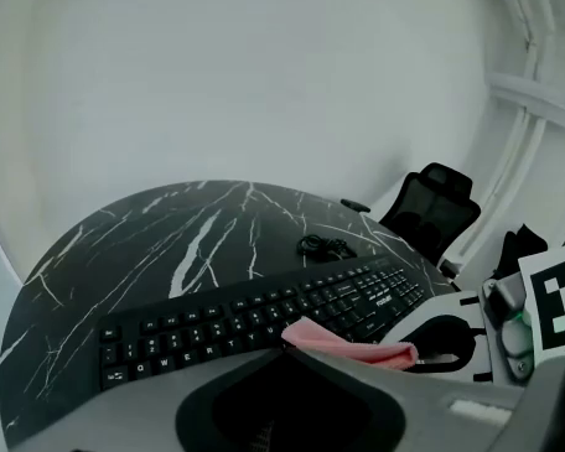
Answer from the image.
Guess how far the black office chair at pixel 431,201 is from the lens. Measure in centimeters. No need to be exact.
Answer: About 97 cm from the camera.
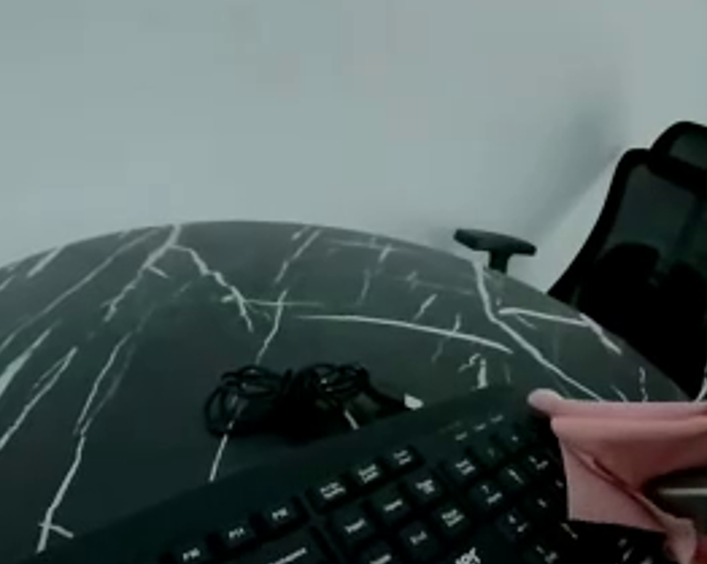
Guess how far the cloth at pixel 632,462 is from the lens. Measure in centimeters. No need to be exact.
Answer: About 15 cm from the camera.
